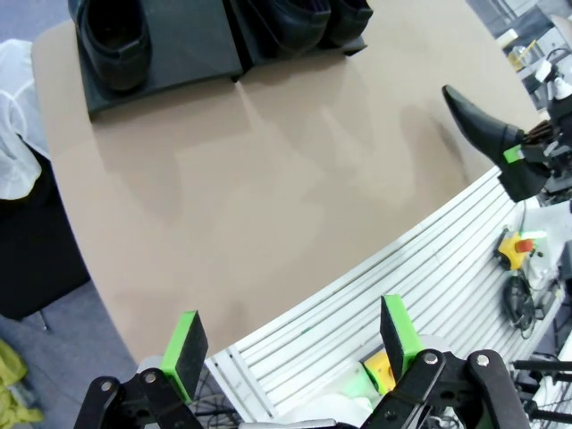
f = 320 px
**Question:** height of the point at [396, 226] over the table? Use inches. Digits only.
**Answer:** 0.0

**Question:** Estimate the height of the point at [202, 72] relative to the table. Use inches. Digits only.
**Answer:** 2.6

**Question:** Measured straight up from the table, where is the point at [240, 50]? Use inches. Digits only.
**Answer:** 2.2

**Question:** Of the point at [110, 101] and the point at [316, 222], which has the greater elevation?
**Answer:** point at [110, 101]

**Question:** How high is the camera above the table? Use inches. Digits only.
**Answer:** 16.6

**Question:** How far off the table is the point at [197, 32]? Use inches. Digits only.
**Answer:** 3.1

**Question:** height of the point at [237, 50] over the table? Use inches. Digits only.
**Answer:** 2.1

